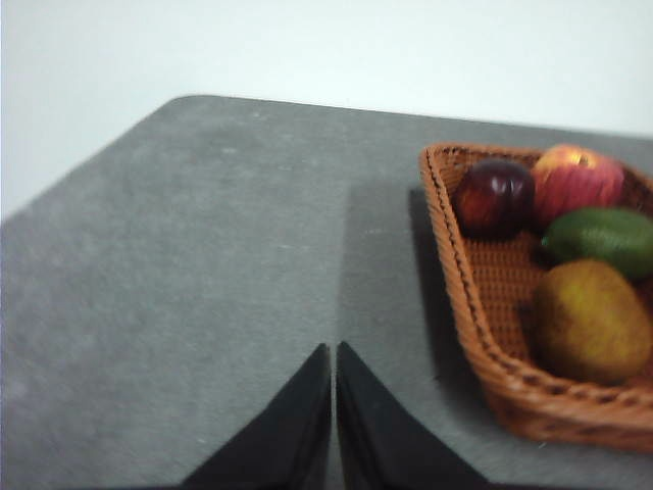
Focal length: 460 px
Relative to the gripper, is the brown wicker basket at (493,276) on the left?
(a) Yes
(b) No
(b) No
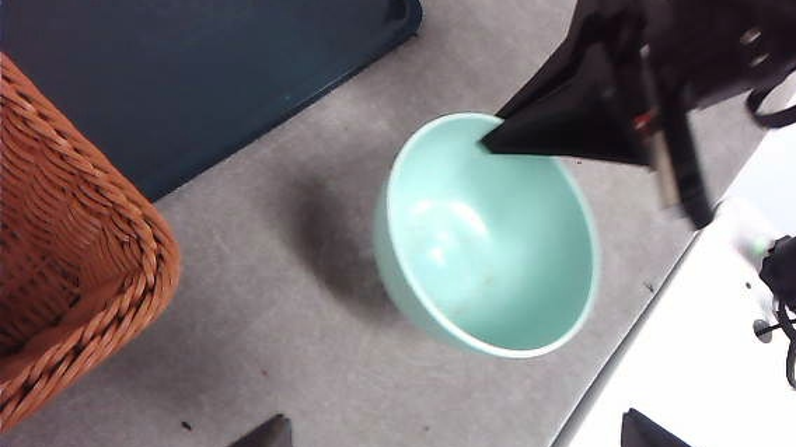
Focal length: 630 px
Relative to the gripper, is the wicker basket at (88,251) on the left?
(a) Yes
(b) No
(a) Yes
